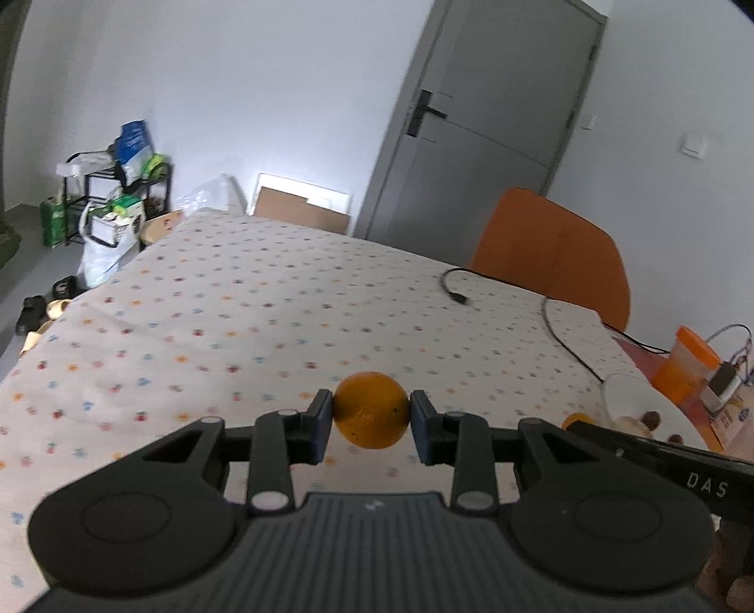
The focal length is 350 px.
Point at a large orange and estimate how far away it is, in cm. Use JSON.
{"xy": [370, 405], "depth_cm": 14.2}
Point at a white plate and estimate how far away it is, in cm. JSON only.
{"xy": [626, 394], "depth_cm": 31.1}
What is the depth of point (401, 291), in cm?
40.0
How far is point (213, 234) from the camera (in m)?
0.38
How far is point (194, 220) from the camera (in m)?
0.40
